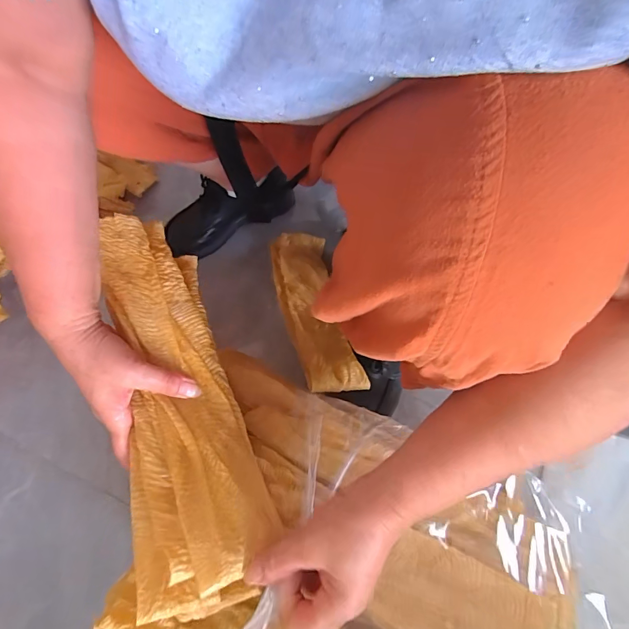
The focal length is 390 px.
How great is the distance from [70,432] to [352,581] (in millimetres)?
483

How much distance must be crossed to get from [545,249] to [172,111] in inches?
16.50

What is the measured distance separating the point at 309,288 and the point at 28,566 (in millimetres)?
506

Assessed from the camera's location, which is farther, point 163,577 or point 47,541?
point 47,541

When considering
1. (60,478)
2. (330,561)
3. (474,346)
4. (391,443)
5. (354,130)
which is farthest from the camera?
(60,478)

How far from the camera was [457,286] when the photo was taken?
6.32 inches

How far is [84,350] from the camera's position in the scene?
323mm

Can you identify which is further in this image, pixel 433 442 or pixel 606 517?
pixel 606 517

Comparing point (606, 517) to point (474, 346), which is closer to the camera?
point (474, 346)

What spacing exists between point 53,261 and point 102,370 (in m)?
0.094

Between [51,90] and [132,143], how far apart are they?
205 millimetres

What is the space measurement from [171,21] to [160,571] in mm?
369

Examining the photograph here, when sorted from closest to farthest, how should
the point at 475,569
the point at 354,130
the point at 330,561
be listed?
1. the point at 354,130
2. the point at 330,561
3. the point at 475,569

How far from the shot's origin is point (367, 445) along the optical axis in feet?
1.293

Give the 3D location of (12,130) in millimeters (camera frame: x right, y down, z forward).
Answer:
(-210, -128, 274)

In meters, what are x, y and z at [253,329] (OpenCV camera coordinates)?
(-0.102, 0.025, 0.654)

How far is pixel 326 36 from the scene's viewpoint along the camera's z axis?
17.5 cm

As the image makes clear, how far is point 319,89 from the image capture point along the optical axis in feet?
0.664

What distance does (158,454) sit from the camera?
13.16 inches

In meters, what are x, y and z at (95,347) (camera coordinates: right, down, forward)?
(-0.180, 0.027, 0.325)

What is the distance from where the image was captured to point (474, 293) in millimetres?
160

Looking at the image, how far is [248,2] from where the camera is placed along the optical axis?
206 millimetres

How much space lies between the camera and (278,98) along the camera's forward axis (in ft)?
0.714
